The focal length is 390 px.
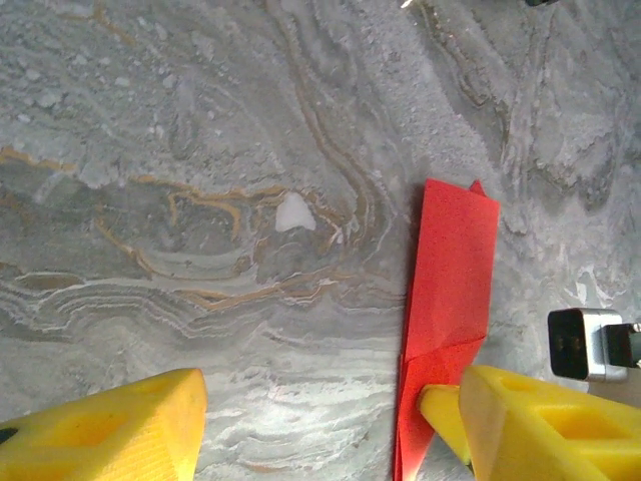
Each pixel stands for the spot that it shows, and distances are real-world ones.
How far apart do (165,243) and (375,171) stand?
0.113m

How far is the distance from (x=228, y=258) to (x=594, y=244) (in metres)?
0.422

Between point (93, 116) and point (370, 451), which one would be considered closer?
point (93, 116)

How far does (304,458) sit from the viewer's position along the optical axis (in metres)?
0.186

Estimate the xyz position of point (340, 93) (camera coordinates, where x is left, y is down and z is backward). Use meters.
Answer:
(-0.007, -0.072, -0.191)

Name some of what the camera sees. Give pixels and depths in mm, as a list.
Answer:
- table (201, 150): 150 mm
- paper (451, 262): 249 mm

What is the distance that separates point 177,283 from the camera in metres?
0.146

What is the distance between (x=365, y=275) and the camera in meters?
0.206

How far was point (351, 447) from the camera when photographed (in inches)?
8.07

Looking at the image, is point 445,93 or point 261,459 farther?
point 445,93

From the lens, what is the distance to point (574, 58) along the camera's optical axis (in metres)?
0.369

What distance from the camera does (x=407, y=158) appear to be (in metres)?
0.224

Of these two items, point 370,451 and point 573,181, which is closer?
point 370,451

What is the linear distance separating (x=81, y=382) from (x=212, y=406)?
0.049 metres

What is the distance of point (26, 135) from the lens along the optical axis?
0.381ft

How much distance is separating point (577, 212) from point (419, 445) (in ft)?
0.944

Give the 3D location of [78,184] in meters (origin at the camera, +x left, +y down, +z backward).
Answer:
(0.079, -0.018, -0.125)

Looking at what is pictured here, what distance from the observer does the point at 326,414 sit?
0.194 metres
